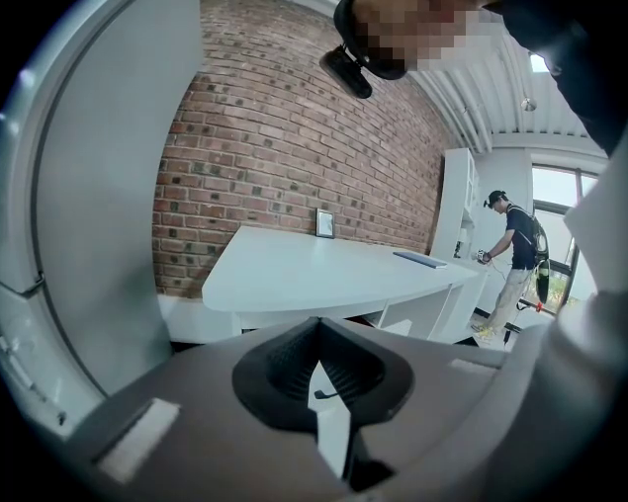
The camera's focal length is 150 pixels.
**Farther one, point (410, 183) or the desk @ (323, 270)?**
As for point (410, 183) and the desk @ (323, 270), the farther away is point (410, 183).

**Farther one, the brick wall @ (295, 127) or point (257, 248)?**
As for the brick wall @ (295, 127) and point (257, 248), the farther away is the brick wall @ (295, 127).

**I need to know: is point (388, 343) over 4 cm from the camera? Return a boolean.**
true

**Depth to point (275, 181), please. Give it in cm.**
Point (275, 181) has a depth from the camera of 61.6 cm.

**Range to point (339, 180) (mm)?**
The estimated depth of point (339, 180) from the camera is 743 mm.

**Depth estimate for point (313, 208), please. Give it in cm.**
The z-distance from the camera to point (313, 208) is 72.7 cm.

